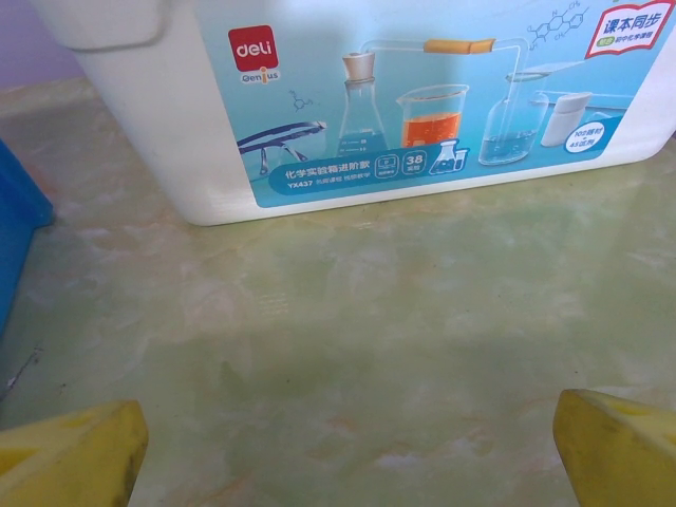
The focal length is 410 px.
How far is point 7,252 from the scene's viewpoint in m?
0.209

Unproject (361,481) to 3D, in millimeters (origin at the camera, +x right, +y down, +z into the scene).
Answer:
(7, 78, 141)

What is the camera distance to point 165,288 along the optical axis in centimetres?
20.3

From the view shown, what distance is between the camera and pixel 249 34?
5.56 inches

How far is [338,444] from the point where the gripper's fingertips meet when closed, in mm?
65

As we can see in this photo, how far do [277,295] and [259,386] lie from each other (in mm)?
45

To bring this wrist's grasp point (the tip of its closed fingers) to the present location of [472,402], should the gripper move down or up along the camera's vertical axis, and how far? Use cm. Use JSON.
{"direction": "down", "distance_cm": 2.0}

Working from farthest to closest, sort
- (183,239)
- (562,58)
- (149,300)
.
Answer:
(183,239) → (149,300) → (562,58)

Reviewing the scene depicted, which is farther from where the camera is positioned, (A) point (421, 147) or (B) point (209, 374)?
(A) point (421, 147)

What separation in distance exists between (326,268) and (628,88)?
0.161 meters

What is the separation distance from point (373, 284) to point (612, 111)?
0.460ft

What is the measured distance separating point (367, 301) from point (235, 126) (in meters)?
0.095

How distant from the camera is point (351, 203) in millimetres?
221

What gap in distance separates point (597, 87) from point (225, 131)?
164mm

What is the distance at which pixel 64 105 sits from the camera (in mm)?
338

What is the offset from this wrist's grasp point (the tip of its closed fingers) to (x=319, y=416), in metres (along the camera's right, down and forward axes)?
(-0.010, 0.026, 0.064)

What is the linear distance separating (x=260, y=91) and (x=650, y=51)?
162mm

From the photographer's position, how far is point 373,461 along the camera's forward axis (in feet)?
0.475

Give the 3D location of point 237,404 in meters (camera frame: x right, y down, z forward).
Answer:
(-0.041, 0.059, 0.162)

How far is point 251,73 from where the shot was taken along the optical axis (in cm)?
15.3

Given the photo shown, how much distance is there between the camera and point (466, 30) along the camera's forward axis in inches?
5.95

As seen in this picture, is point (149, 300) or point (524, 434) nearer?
point (524, 434)

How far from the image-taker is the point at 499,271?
194mm

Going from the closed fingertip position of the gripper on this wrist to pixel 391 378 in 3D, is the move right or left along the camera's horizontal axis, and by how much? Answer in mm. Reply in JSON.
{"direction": "right", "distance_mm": 18}

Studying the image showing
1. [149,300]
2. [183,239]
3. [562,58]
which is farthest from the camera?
[183,239]

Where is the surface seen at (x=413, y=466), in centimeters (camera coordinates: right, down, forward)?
(2.5, 7.4, 14.3)

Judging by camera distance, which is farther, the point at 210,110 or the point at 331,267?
the point at 331,267
